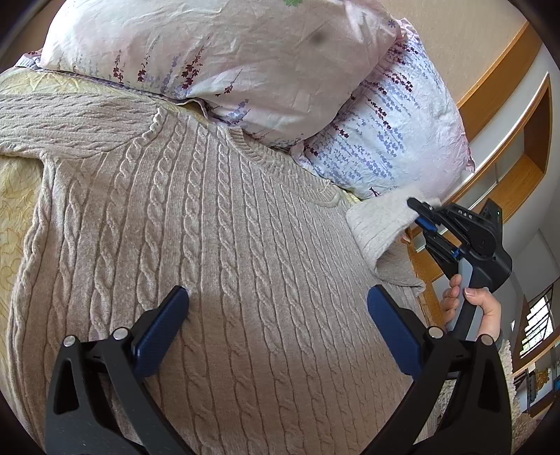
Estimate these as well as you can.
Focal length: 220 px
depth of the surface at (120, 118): 14.7 centimeters
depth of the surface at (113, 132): 13.3 centimeters
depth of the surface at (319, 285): 19.1 centimeters
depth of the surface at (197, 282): 12.0 centimeters
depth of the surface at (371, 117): 33.6 centimeters
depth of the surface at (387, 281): 29.8 centimeters
